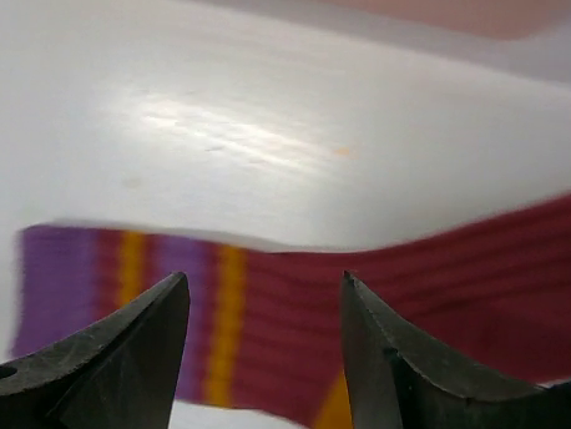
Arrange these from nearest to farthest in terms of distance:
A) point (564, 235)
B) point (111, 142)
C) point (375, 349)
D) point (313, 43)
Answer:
1. point (375, 349)
2. point (564, 235)
3. point (313, 43)
4. point (111, 142)

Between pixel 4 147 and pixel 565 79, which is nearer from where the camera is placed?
pixel 565 79

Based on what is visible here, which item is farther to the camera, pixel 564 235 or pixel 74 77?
pixel 74 77

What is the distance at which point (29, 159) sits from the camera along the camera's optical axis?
26.0cm

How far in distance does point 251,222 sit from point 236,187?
0.02 m

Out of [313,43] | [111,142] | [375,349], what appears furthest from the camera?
[111,142]

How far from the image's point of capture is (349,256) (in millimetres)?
224

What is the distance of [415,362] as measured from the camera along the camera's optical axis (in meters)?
0.08

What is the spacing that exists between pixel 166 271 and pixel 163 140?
0.07 m

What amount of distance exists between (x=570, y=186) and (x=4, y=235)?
282mm

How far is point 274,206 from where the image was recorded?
234mm

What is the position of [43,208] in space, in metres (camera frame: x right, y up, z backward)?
(-0.130, 0.003, -0.259)

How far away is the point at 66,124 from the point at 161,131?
54 millimetres

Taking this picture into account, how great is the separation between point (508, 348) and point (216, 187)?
151mm

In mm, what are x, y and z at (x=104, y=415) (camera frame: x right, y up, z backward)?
(-30, -34, -80)

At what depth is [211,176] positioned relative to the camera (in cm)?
24.0

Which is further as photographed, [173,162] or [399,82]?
[173,162]

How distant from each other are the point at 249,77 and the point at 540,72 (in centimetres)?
12.8

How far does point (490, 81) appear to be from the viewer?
8.43 inches

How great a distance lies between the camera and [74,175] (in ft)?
0.84

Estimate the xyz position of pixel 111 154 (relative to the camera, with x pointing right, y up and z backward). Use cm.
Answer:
(-8.9, 3.1, -25.0)

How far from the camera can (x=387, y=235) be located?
0.735 feet

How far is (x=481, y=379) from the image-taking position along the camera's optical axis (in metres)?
0.07
